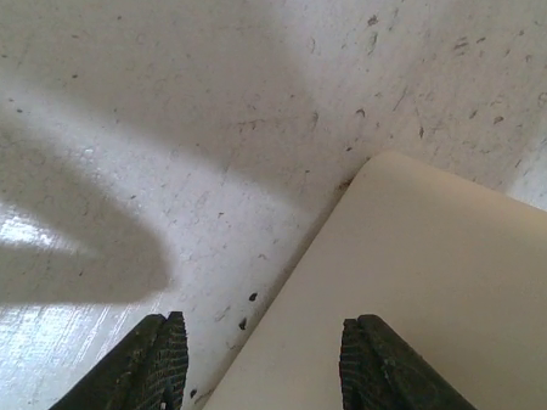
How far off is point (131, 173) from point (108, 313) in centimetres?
3.3

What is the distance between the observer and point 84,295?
95mm

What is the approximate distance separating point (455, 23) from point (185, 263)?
0.09 m

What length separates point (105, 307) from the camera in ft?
0.32

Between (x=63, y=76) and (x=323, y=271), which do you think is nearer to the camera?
(x=63, y=76)

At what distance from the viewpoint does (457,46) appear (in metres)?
0.12

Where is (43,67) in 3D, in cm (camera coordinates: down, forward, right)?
(-2.1, 7.0, -3.5)

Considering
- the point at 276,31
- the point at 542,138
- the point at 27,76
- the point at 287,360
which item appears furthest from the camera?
the point at 542,138

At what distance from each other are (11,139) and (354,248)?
7.6 cm

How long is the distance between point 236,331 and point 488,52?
103 mm

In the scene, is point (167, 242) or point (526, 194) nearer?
point (167, 242)

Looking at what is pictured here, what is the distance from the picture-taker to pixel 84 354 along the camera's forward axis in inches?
4.01

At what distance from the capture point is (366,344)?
7.9cm

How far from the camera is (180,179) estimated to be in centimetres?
9.4

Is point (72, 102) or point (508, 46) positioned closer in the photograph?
point (72, 102)

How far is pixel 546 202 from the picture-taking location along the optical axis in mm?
208

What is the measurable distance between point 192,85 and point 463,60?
79mm

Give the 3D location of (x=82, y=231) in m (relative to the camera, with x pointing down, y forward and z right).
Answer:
(0.005, 0.087, -0.035)

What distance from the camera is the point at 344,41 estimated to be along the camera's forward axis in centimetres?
10.0

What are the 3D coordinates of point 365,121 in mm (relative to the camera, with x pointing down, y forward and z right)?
(-21, 115, 22)

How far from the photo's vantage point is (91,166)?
0.08m

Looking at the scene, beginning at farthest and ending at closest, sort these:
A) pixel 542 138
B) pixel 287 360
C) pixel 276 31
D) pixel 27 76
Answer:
pixel 542 138
pixel 287 360
pixel 276 31
pixel 27 76

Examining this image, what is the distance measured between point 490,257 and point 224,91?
0.06m
